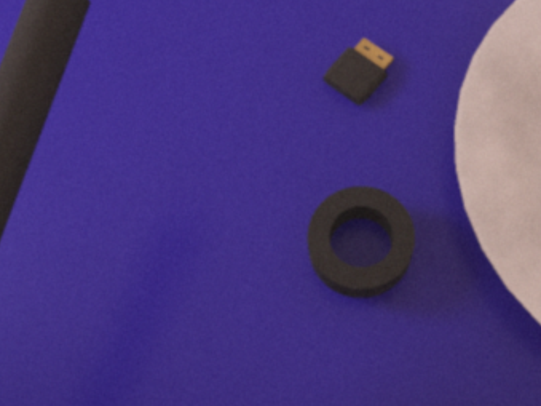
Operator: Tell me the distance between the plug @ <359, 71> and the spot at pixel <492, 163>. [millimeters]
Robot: 91
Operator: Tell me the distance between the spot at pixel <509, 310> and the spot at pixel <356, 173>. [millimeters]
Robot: 108
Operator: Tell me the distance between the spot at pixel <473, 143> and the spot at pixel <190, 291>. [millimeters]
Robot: 163
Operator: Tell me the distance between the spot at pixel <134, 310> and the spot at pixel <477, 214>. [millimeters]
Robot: 178
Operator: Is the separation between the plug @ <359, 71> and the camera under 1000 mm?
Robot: Yep
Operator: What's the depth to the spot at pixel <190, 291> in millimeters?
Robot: 429
